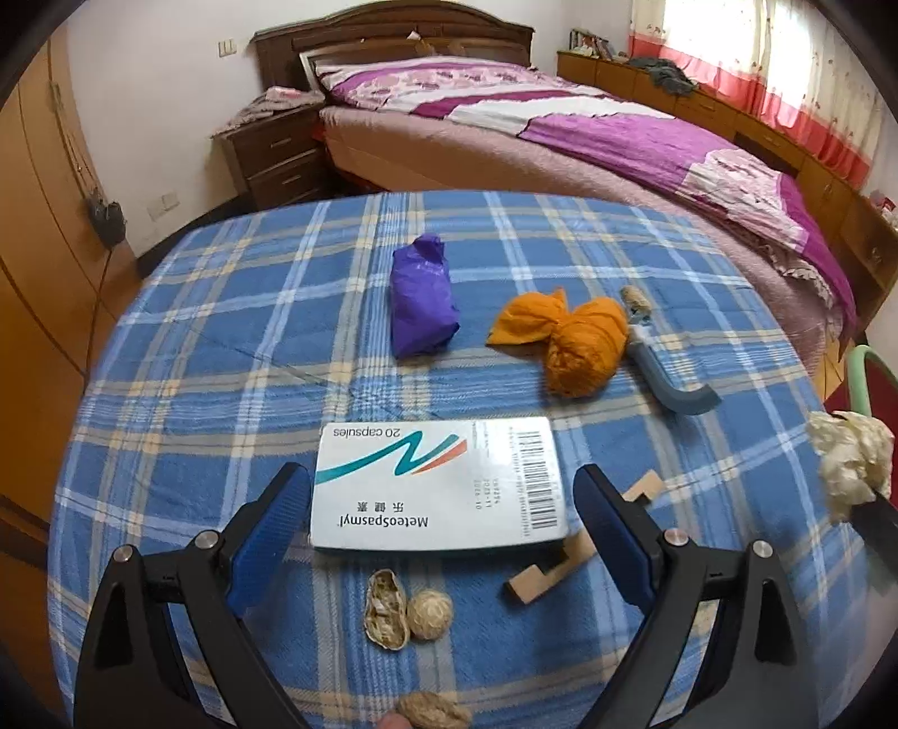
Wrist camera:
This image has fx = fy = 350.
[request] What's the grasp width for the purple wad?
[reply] about 0.032 meters
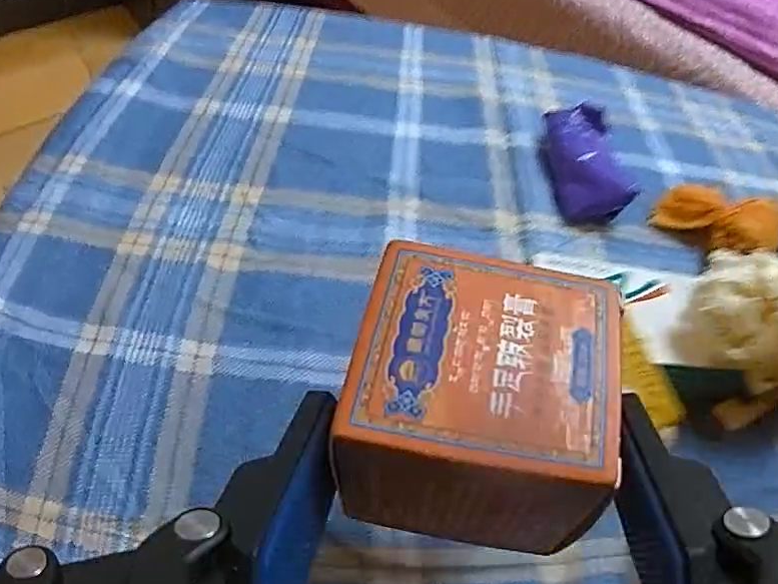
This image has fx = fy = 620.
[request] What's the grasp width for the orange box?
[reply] about 0.046 meters
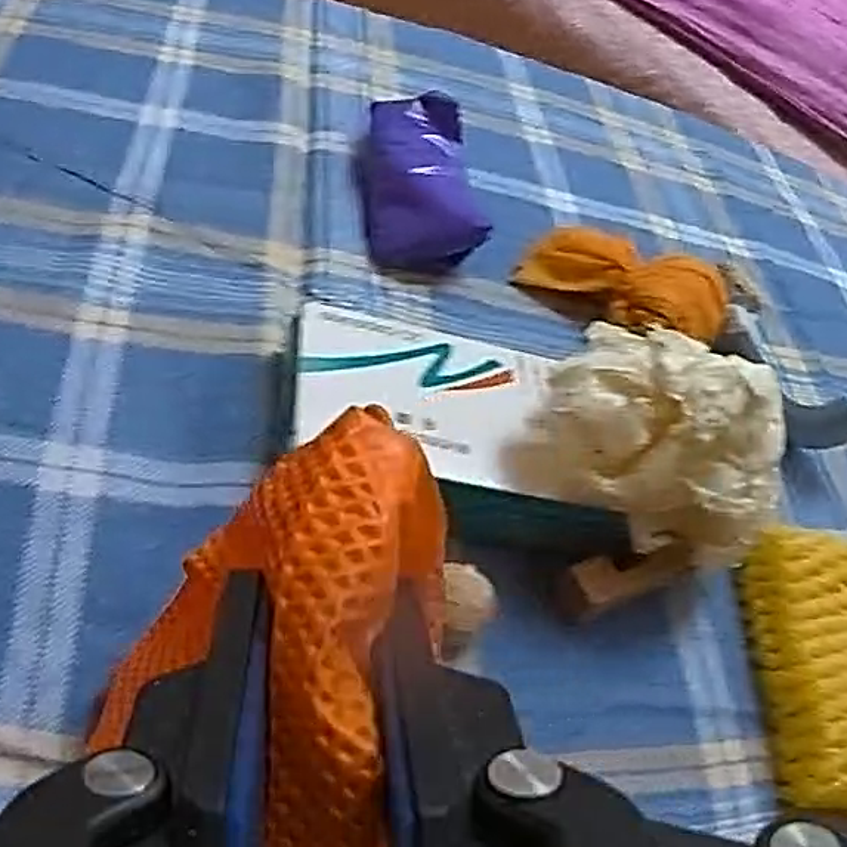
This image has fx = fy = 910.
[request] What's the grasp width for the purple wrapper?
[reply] about 0.034 meters
